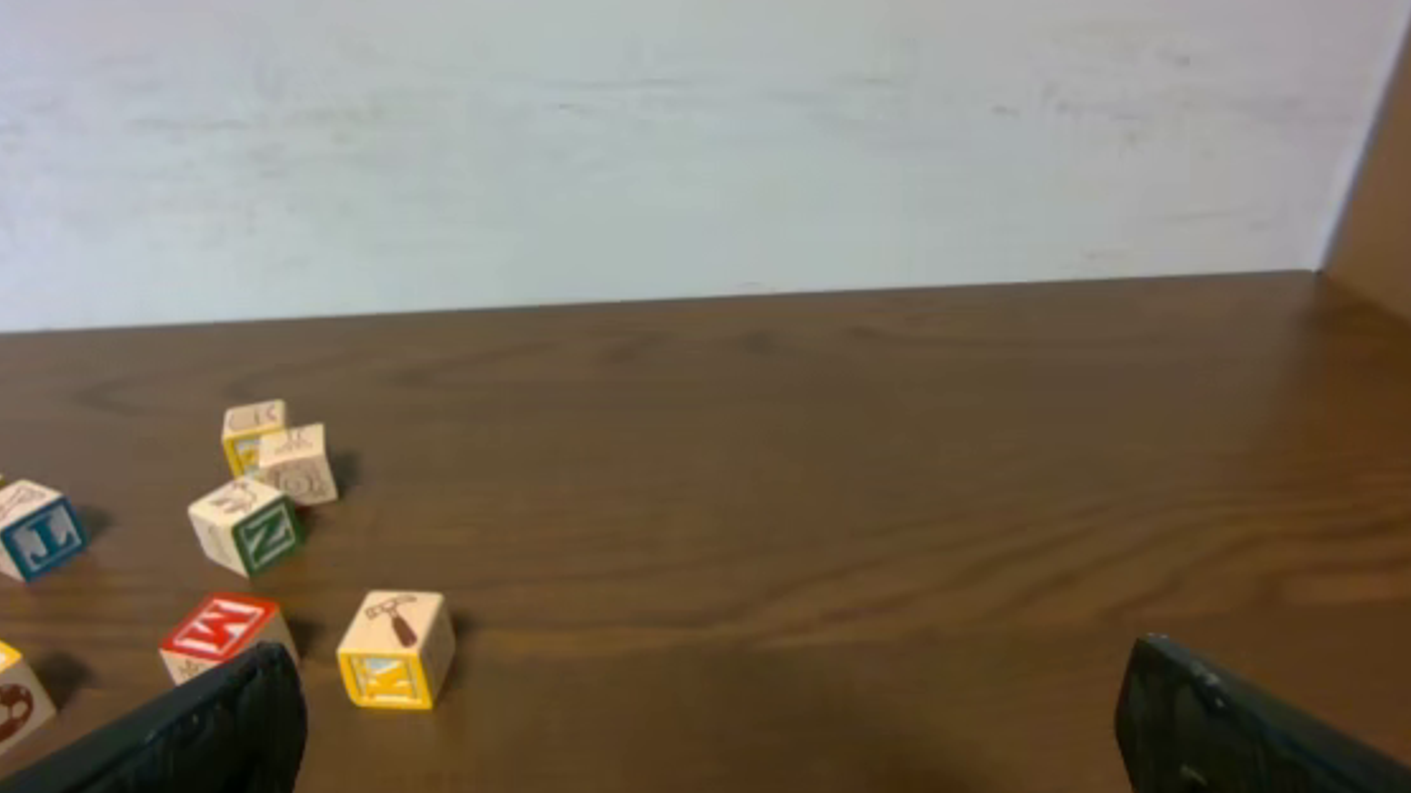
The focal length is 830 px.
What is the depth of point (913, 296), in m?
0.614
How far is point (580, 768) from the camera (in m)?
0.279
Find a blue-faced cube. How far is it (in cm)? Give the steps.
Location: (21, 524)
Endpoints: (0, 489), (47, 571)
Apparent span = √((47 - 0)² + (571 - 489)²) = 95 px
Actual span ≈ 4.1 cm
Distance = focal length × actual span / apparent span = 830 × 4.1 / 95 = 35.8 cm
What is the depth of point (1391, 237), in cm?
57.9
